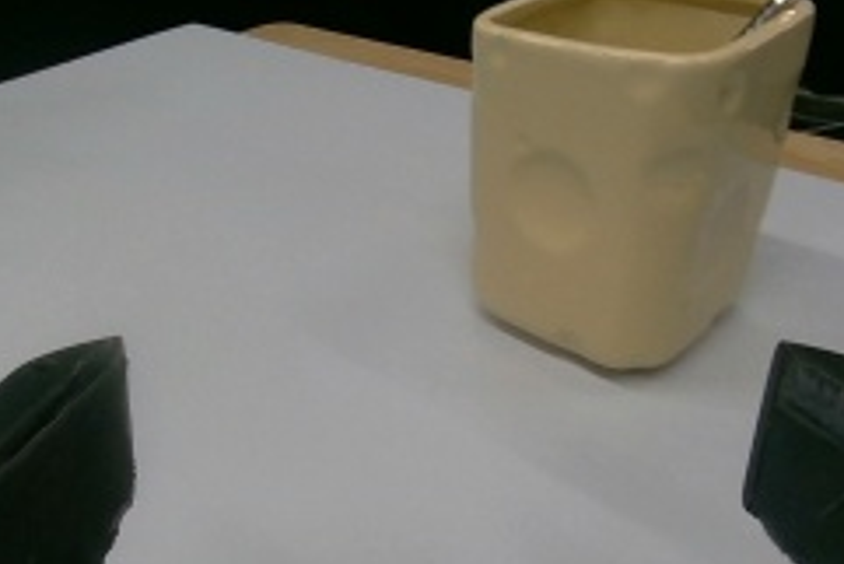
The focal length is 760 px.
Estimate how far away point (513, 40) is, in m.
0.220
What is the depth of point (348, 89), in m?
0.519
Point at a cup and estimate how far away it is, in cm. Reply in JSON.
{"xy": [625, 166], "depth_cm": 21.3}
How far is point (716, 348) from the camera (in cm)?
27.2
